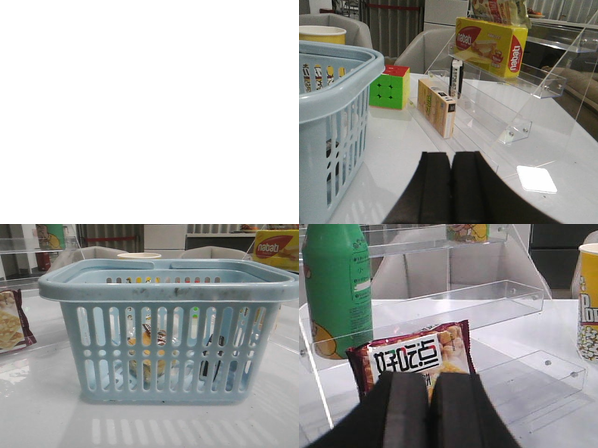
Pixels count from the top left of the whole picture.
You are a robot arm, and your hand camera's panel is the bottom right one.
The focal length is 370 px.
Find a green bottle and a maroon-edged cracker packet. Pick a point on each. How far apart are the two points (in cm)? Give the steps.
Green bottle: at (336, 272), depth ≈ 35.6 cm
Maroon-edged cracker packet: at (416, 358), depth ≈ 37.4 cm
Difference in the image plane ≈ 11.4 cm
Depth difference = 37.4 - 35.6 = 1.8 cm
Straight-line distance = sqrt(difference in the image plane^2 + depth difference^2) = sqrt(11.4^2 + 1.8^2) = 11.5 cm
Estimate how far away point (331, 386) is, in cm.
53.6
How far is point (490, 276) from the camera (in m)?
1.07
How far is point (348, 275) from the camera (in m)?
0.36
